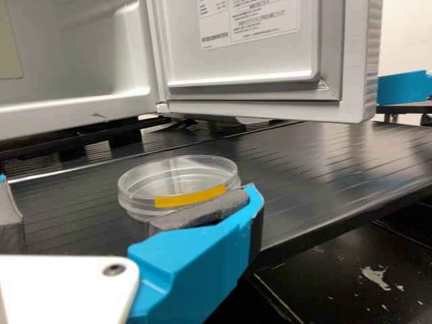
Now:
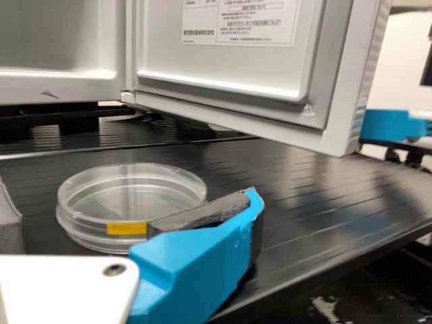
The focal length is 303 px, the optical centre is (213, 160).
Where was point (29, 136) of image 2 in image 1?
[85, 153]
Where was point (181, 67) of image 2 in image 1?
[204, 71]
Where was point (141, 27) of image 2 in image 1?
[165, 43]
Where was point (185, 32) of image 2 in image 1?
[203, 39]
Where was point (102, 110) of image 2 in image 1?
[142, 122]
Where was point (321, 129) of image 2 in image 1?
[337, 100]
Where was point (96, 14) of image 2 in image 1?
[126, 40]
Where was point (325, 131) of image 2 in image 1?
[341, 101]
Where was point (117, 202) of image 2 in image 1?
[163, 186]
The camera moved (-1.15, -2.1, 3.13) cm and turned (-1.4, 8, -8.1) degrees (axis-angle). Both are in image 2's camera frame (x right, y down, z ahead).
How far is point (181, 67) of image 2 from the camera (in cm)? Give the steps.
In image 1: (204, 71)
Lens distortion: small
Without the rotation = (204, 71) rotated by (1.4, -8, 8.1) degrees = (175, 58)
Shift in y = 58 - 67 = -9 px, too small to triangulate
Depth by eye ≈ 37.3 cm
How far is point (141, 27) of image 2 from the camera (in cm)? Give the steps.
In image 1: (165, 43)
Lens distortion: small
Without the rotation = (165, 43) rotated by (1.4, -8, 8.1) degrees = (138, 22)
Shift in y = 22 - 27 = -5 px, too small to triangulate
Depth by eye ≈ 41.4 cm
